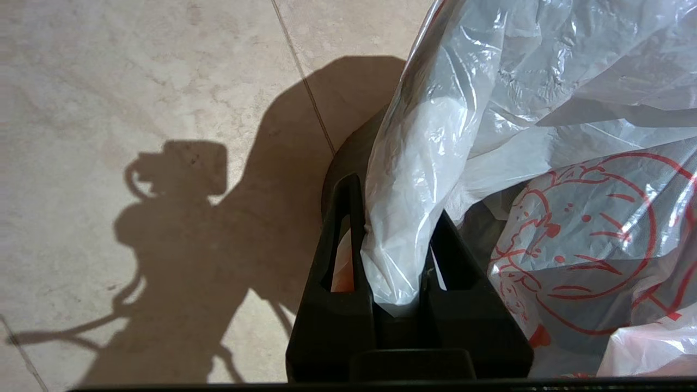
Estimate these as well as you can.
(1) At what distance from the camera does the spot at pixel (251, 79) appear? Use cm. Tell me briefly.
Solution: That's 33.1cm.
(2) I want to know how far the spot at pixel (193, 363) is from the camera. Use cm. Tell me briefly.
Solution: 33.6cm.
(3) Let me know the depth of the spot at pixel (274, 249). Use cm. Tell me briefly.
Solution: It's 35.1cm away.
